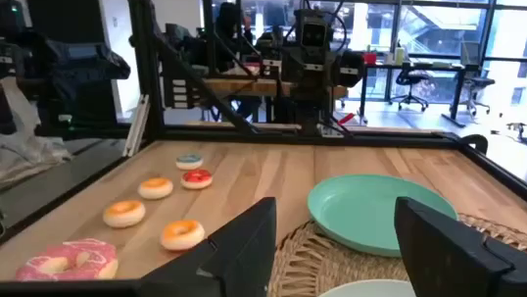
Input: How much reach is still needed along the approach axis to get level with the pink donut? Answer in a sentence.
Output: The forward offset of the pink donut from the gripper's fingertips along the gripper's axis is 16.7 centimeters.
Input: Do I correct left or right to get aligned with the pink donut? Answer in a sentence.
Output: Aligning the TCP with the pink donut requires a shift to the left.
Input: Point the gripper at the pink donut: going by the camera picture, up or down? Answer in a sentence.
Output: In image space, the end effector points at the pink donut after moving down.
